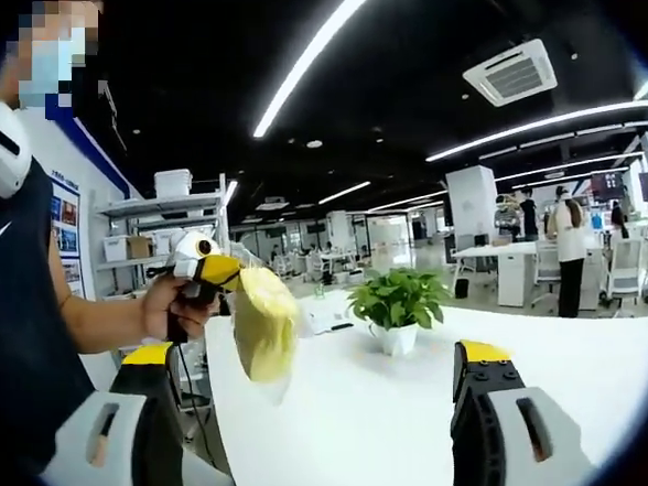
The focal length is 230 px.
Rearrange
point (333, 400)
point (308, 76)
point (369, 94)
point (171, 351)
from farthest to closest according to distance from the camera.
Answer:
point (369, 94)
point (308, 76)
point (333, 400)
point (171, 351)

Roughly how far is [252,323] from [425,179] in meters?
5.576

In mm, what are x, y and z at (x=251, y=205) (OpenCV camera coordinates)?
(-1726, -903, 5338)

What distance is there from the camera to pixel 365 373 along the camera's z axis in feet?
2.222

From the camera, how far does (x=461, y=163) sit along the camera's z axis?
15.001ft

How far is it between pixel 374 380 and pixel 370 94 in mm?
2610

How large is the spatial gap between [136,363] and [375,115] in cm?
317.2

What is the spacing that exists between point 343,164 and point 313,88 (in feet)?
7.488

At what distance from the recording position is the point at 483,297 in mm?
2947

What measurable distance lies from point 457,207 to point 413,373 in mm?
5391

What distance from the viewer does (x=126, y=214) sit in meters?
1.887

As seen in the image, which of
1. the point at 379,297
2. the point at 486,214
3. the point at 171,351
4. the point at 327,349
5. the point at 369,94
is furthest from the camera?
the point at 486,214

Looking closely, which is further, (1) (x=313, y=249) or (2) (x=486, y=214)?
(1) (x=313, y=249)

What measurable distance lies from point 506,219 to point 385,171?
102.26 inches

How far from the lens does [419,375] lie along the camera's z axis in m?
0.594

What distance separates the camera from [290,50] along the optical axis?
1412 mm

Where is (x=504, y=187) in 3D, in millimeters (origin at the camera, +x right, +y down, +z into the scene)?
(5082, -1551, 4949)

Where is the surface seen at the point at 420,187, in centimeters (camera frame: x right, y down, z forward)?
(246.6, -140.6, 546.2)

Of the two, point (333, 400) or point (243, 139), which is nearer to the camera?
point (333, 400)

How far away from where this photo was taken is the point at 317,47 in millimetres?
1236

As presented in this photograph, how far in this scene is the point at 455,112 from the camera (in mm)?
2382

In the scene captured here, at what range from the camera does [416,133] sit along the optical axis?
3117 mm

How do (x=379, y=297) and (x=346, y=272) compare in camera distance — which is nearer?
(x=379, y=297)
